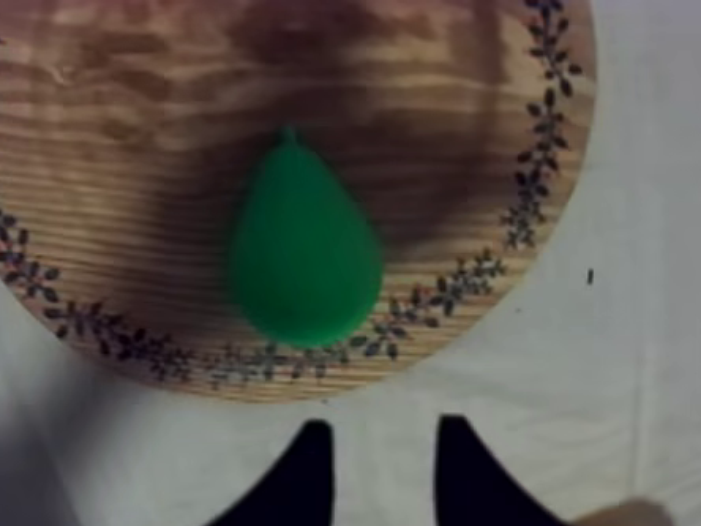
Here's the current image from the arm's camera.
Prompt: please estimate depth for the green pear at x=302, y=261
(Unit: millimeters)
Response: 218 mm

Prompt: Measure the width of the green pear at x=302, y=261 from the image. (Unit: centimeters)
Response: 6.6 cm

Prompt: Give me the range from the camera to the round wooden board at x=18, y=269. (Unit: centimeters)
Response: 23.7 cm

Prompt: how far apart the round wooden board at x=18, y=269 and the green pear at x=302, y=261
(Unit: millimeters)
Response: 140 mm

